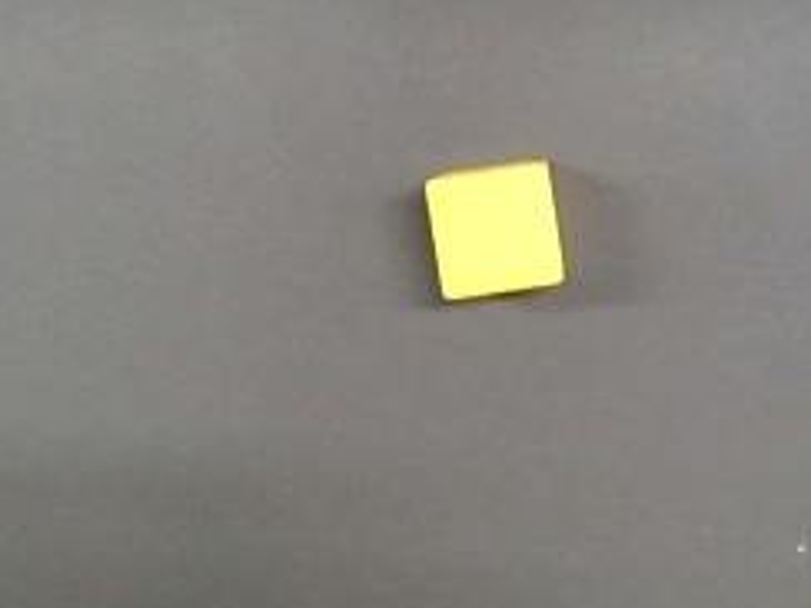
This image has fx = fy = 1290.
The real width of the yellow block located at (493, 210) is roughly 2.0 inches.
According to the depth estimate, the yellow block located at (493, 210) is 20.5 inches from the camera.
